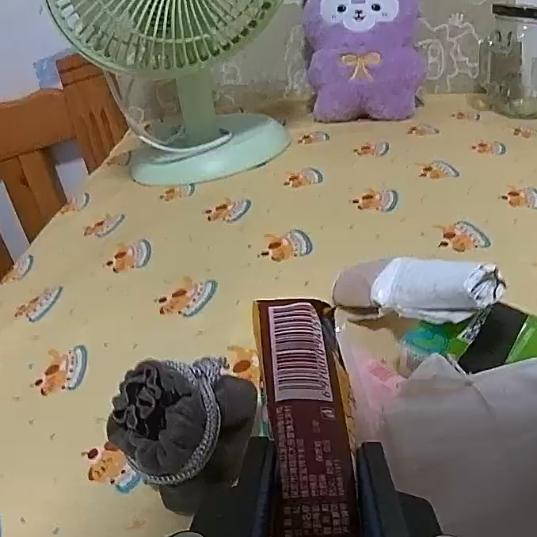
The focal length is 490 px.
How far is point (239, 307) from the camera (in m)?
0.279
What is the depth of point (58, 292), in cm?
31.8
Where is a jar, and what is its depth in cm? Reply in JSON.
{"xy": [523, 59], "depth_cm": 46.4}
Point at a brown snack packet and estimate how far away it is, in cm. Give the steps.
Location: (309, 431)
Endpoints: (271, 430), (347, 424)
Span in the image = √((347 - 271)² + (430 - 424)²) = 76 px
Actual span ≈ 1.8 cm
Distance = focal length · actual span / span in the image = 490 · 1.8 / 76 = 11.6 cm
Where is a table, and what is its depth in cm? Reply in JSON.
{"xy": [384, 185], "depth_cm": 38.3}
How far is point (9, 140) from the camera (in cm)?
60.2
